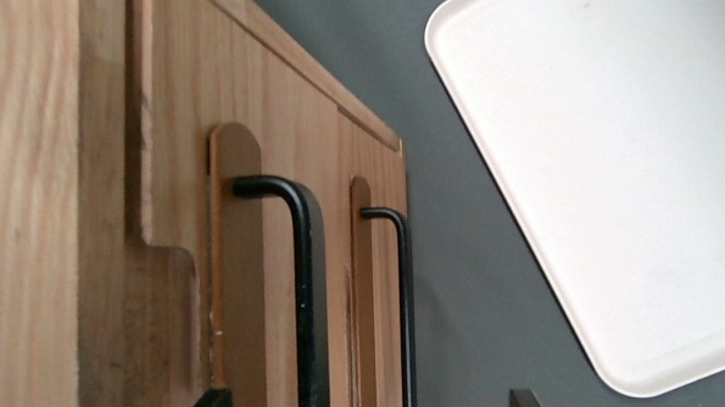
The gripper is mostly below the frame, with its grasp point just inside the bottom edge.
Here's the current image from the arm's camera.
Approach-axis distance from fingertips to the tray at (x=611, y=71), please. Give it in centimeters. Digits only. 26.6
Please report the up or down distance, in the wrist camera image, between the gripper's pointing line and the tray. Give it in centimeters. up by 16.2
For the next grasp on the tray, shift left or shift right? right
